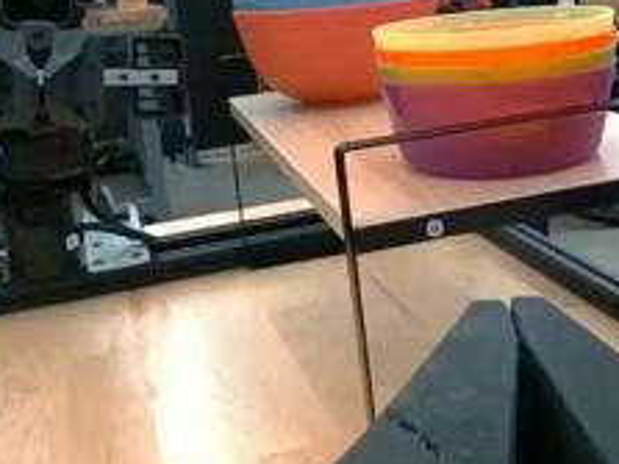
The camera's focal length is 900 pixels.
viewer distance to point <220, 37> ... 4.165 meters
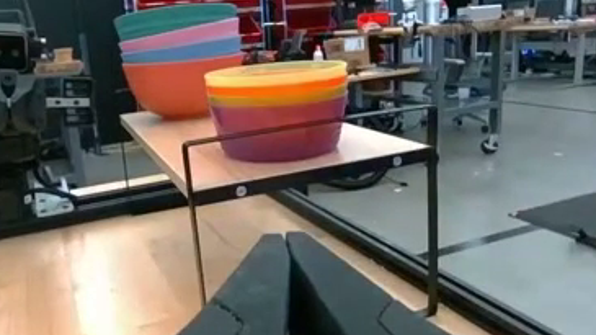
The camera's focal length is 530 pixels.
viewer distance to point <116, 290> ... 0.525 meters
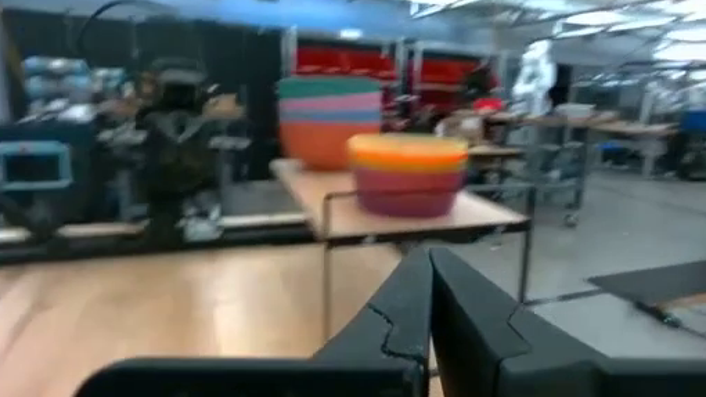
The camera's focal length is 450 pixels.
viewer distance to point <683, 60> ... 4.859 meters
